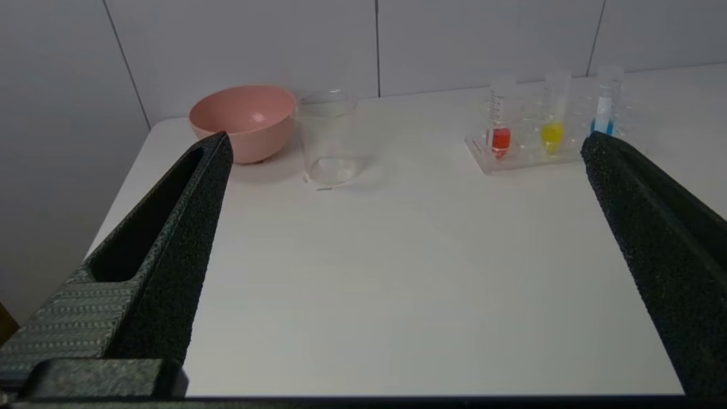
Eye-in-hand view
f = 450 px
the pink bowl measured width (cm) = 13.8
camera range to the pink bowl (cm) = 67.5
